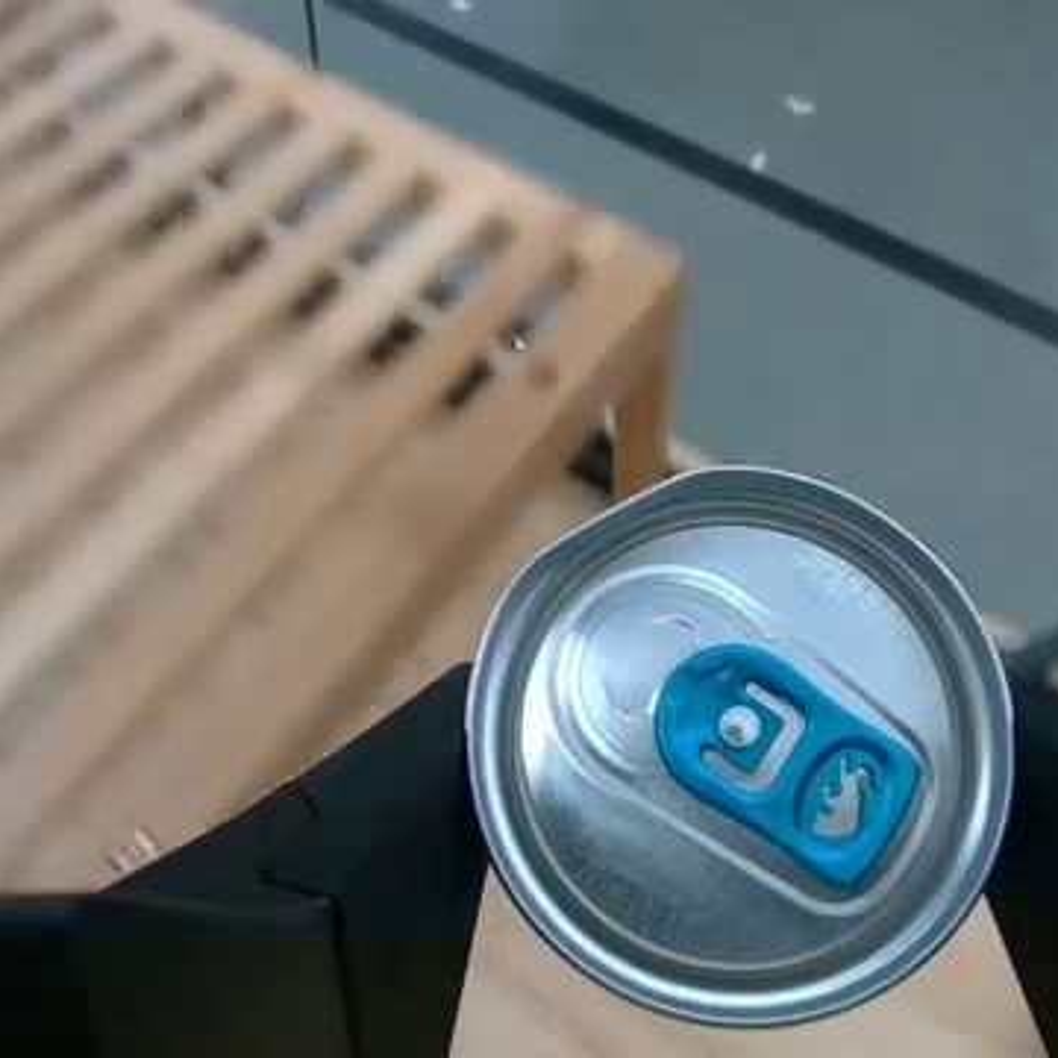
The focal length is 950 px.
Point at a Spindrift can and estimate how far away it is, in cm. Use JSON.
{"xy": [742, 703], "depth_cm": 8.6}
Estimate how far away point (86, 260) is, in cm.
25.9
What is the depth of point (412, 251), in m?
0.264
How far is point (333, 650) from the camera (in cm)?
21.0
